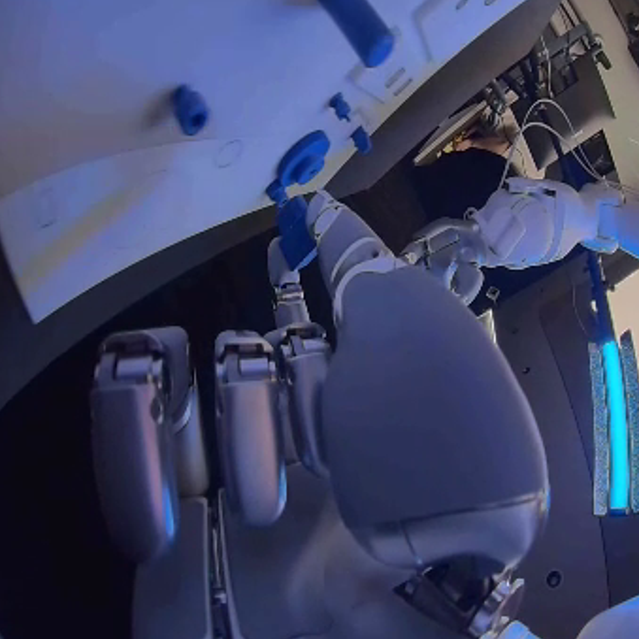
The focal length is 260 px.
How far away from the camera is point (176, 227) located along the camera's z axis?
0.604 feet

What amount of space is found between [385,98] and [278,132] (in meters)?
0.132

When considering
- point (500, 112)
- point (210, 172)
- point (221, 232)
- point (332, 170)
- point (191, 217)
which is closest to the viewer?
point (210, 172)

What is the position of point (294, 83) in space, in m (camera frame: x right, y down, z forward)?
(-0.018, -0.116, 0.131)

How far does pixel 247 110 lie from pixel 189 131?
0.055 m

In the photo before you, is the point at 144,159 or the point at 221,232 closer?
the point at 144,159

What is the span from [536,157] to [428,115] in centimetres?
119.1

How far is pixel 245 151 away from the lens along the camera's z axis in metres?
0.170

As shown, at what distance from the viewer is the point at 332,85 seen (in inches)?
6.46

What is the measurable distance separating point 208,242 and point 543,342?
7.941 ft

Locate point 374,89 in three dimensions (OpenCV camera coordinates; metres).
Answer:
(0.046, -0.169, 0.191)

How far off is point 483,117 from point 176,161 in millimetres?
1870

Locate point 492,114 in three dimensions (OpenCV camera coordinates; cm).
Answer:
(103.7, -101.2, 111.0)

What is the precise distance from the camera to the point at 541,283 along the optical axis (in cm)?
203.5

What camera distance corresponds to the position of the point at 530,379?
1508 mm

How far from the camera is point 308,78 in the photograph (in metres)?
0.134

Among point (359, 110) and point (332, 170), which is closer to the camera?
point (359, 110)

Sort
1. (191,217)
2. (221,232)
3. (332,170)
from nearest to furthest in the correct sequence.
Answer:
(191,217) → (221,232) → (332,170)

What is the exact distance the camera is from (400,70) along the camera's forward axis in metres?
0.183

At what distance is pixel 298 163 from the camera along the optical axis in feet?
0.746

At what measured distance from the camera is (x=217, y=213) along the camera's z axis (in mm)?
222

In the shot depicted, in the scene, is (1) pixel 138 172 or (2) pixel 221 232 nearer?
(1) pixel 138 172

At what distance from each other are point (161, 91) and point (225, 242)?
0.262 metres
